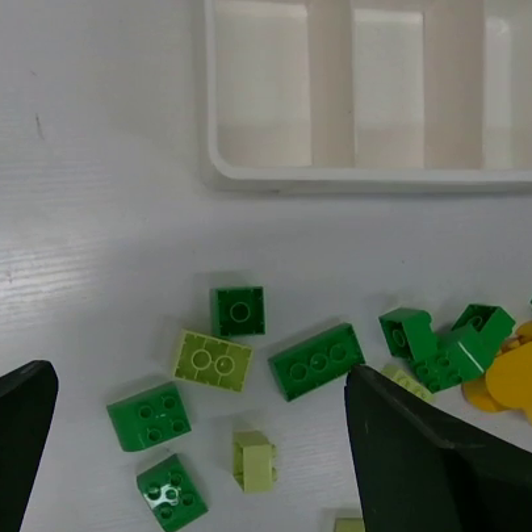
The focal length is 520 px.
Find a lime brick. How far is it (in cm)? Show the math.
Pixel: (254, 461)
Edge pixels: (254, 431), (254, 493)
Apparent size = 493 − 431 = 62 px
True size ≈ 4.0 cm
Distance = focal length × true size / apparent size = 520 × 4.0 / 62 = 33.5 cm
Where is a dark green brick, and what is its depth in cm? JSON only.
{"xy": [171, 491], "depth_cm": 33.7}
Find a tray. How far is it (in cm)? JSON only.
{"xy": [384, 175], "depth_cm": 26.9}
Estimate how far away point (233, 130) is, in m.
0.34
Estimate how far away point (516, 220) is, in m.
0.39
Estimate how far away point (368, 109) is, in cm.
35.9
